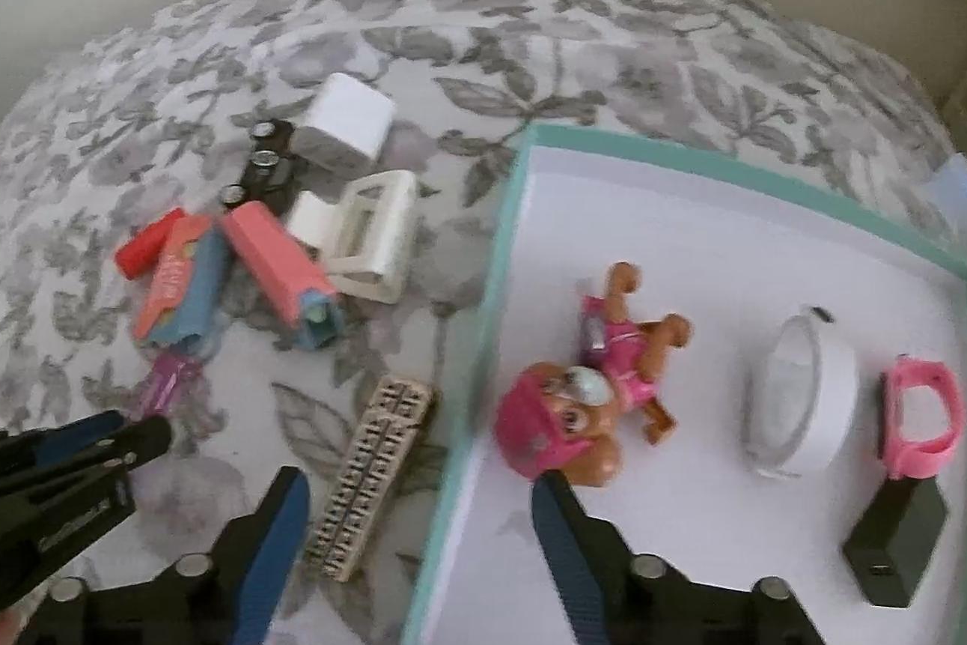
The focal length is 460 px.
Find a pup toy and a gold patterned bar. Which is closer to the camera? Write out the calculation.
Pup toy: at (573, 419), depth: about 13.2 cm
Gold patterned bar: at (371, 475), depth: about 15.9 cm
Depths: 13.2 < 15.9
Answer: pup toy
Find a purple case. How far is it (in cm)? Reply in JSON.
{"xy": [167, 385], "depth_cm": 20.4}
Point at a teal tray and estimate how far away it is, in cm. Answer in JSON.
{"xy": [708, 164], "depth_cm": 15.9}
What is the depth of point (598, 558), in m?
0.08
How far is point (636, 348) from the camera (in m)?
0.14
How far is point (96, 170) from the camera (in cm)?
28.2
